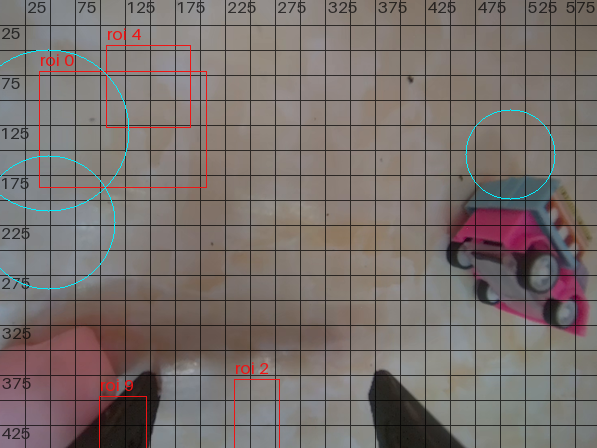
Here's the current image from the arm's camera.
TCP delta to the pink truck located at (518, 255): Right: 9 cm, up: 4 cm and forward: 1 cm
